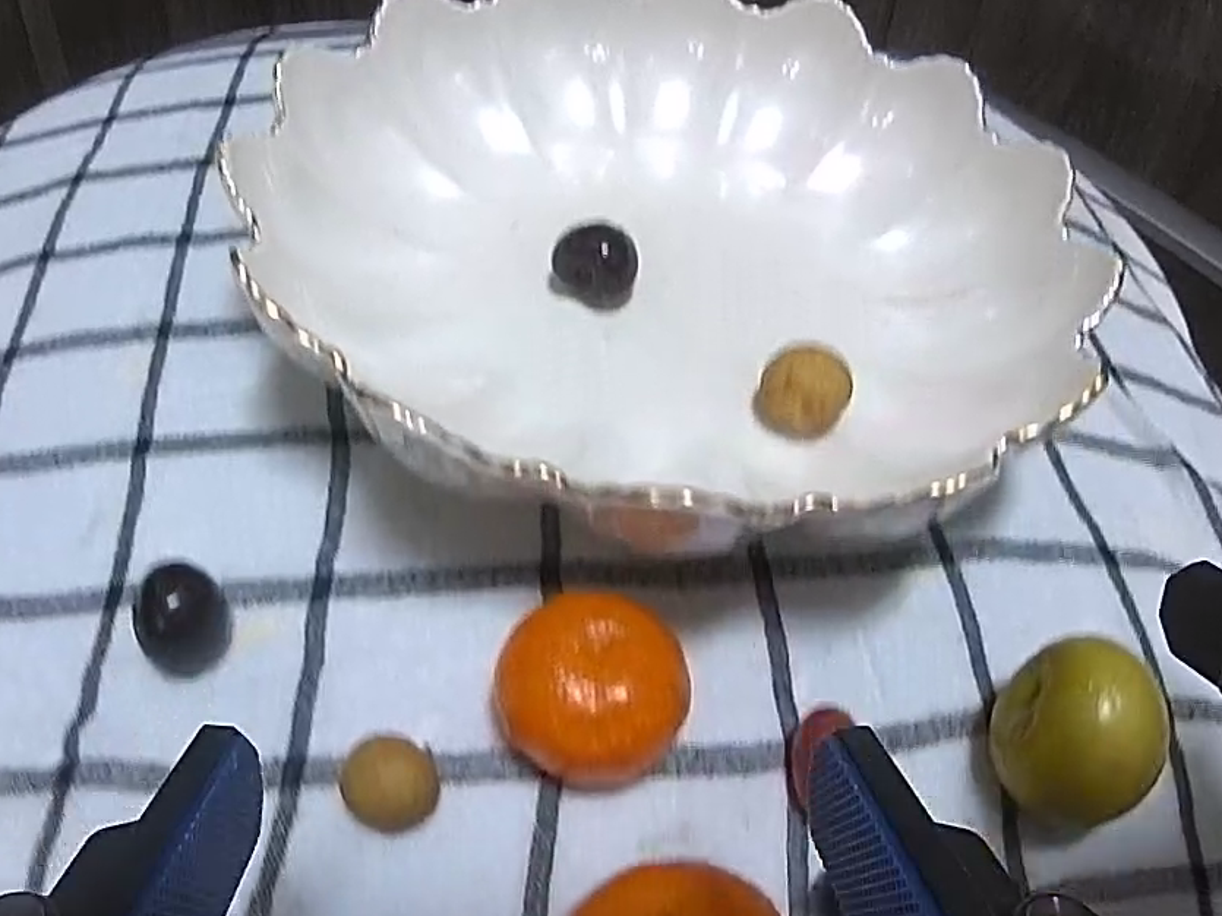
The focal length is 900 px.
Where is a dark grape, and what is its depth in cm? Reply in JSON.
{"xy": [594, 264], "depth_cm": 27.8}
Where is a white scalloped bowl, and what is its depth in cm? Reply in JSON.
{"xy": [400, 199], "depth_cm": 31.1}
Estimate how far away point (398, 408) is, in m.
0.180
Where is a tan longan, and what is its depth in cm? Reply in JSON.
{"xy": [804, 394], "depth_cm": 25.5}
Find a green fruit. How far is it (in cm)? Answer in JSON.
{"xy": [1082, 726], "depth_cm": 17.1}
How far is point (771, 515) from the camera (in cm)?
18.0
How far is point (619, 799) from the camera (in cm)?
20.3
